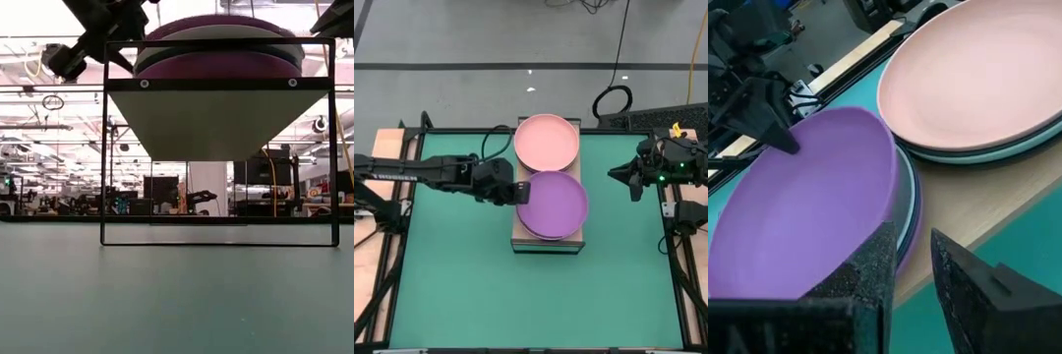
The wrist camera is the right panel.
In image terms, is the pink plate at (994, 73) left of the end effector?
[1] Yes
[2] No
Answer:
[2] No
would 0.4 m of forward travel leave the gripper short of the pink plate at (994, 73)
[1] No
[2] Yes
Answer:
[1] No
